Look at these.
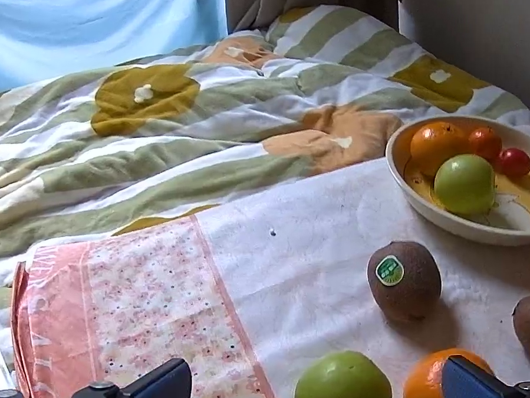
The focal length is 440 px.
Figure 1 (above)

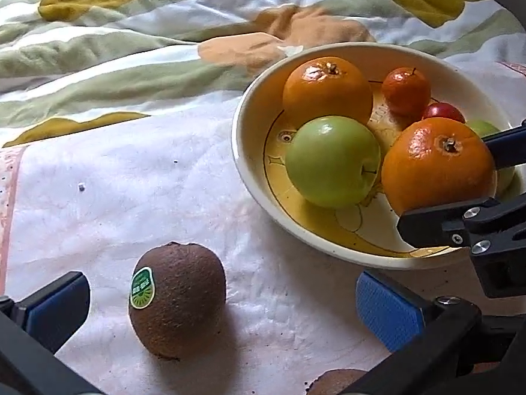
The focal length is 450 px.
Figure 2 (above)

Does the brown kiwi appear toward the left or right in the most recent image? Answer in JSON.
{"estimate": "left"}
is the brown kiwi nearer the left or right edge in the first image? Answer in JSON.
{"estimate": "right"}
